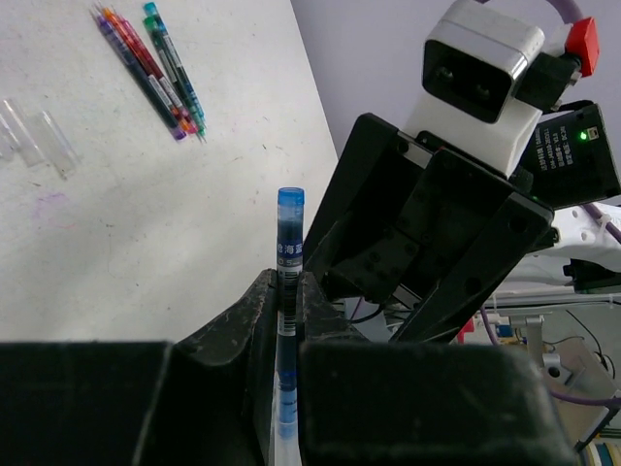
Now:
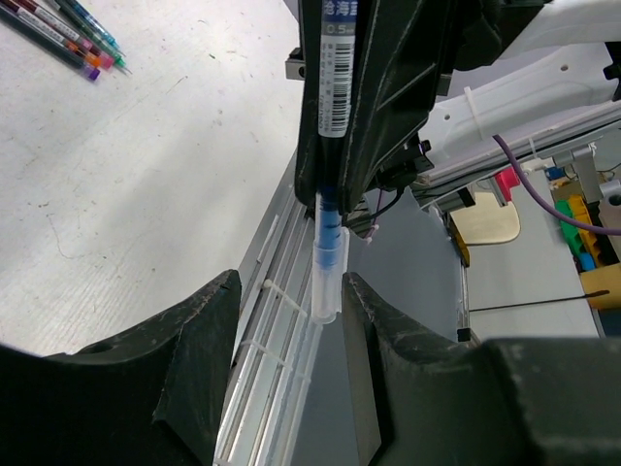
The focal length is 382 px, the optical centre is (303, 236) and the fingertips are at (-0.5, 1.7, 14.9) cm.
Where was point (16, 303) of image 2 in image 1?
[62, 302]
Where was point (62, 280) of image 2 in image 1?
[101, 293]
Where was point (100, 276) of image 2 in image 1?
[128, 299]
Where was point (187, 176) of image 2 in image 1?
[218, 237]
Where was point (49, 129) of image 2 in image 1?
[135, 167]
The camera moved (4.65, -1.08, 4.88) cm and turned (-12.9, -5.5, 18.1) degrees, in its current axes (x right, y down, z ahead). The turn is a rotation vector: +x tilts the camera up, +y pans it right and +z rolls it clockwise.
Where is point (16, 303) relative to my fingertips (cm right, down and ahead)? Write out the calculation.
In image 1: (62, 302)
Lens distortion: small
Without the rotation = (62, 302) rotated by (12.9, 5.5, -18.1) degrees = (133, 276)
Parallax in x = 133 − 16 = 117 px
Pixels from centre = 133 − 303 = -170 px
Depth = (focal length × move right − pixels from centre × move ahead) / parallax = (382 × 4.65 − (-170) × 4.88) / 117 = (1776.3 − (-829.6)) / 117 = 2605.9 / 117 = 22.3 cm
Right of the camera ≈ -17.0 cm
Down from the camera ≈ 3.9 cm
Offset = (right, down, depth) − fingertips = (-17.0, 3.9, 22.3) − (-0.5, 1.7, 14.9) = (-16.5, 2.2, 7.4) cm
If I closed now, would that point be between the fingertips? no
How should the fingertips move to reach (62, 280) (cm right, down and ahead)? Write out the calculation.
In image 1: (101, 293)
Lens distortion: small
Without the rotation = (101, 293) rotated by (12.9, 5.5, -18.1) degrees = (162, 258)
Parallax in x = 162 − 62 = 100 px
Pixels from centre = 162 − 303 = -141 px
Depth = (focal length × move right − pixels from centre × move ahead) / parallax = (382 × 4.65 − (-141) × 4.88) / 100 = (1776.3 − (-688.08)) / 100 = 2464.38 / 100 = 24.6 cm
Right of the camera ≈ -15.7 cm
Down from the camera ≈ 2.8 cm
Offset = (right, down, depth) − fingertips = (-15.7, 2.8, 24.6) − (-0.5, 1.7, 14.9) = (-15.2, 1.1, 9.7) cm
If I closed now, would that point be between the fingertips? no
